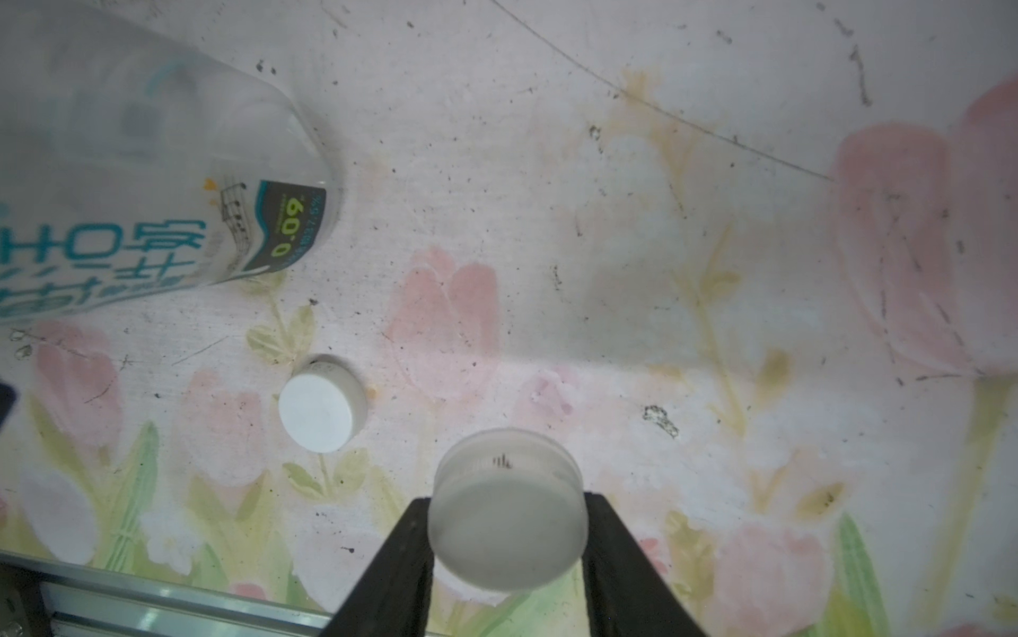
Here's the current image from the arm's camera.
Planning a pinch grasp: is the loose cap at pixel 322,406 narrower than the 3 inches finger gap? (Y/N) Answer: Y
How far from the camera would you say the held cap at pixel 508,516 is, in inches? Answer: 3
